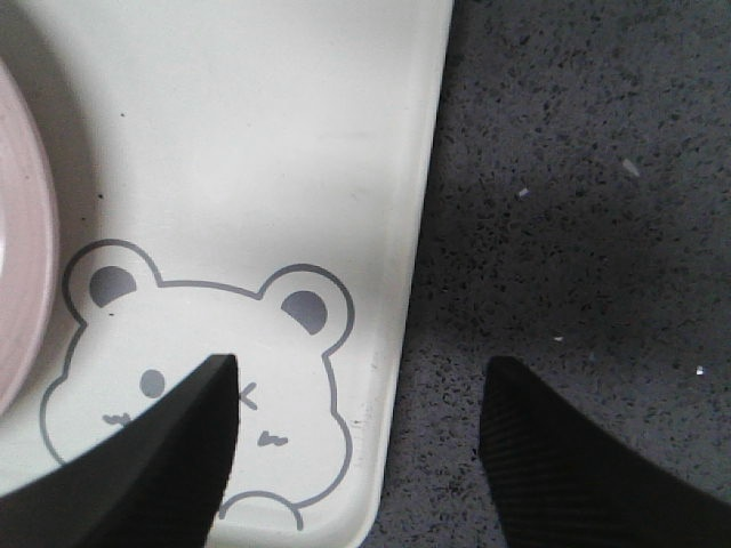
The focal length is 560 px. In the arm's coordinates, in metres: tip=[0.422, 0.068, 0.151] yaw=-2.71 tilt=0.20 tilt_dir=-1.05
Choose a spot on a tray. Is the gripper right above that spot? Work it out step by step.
Tray: pixel (240, 145)
Where the gripper would land: (368, 306)
Error right in the image ≈ -0.045 m
Error up in the image ≈ 0.055 m
Image right, in the arm's axes = (cos(yaw), sin(yaw)) = (cos(-2.71), sin(-2.71)) = (-0.908, -0.418)
Image up, in the arm's axes = (-sin(yaw), cos(yaw)) = (0.418, -0.908)
Move = error right · image right + error up · image up = -0.045 · (-0.908, -0.418) + 0.055 · (0.418, -0.908) = (0.064, -0.031) m
Target = tip + move = (0.422, 0.068) + (0.064, -0.031) = (0.486, 0.037) m
Distance to move = √(0.064² + (-0.031)²) = 0.071 m
Lined up (within 0.02 m)? 0.071 ≥ 0.02, so no
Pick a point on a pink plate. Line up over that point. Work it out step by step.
Pink plate: pixel (29, 246)
Where the gripper would land: (368, 306)
Error right in the image ≈ -0.118 m
Error up in the image ≈ 0.019 m
Image right, in the arm's axes = (cos(yaw), sin(yaw)) = (cos(-2.71), sin(-2.71)) = (-0.908, -0.418)
Image up, in the arm's axes = (-sin(yaw), cos(yaw)) = (0.418, -0.908)
Move = error right · image right + error up · image up = -0.118 · (-0.908, -0.418) + 0.019 · (0.418, -0.908) = (0.115, 0.032) m
Target = tip + move = (0.422, 0.068) + (0.115, 0.032) = (0.537, 0.100) m
Distance to move = √(0.115² + 0.032²) = 0.119 m
Lined up already (within 0.02 m)? 0.119 ≥ 0.02, so no
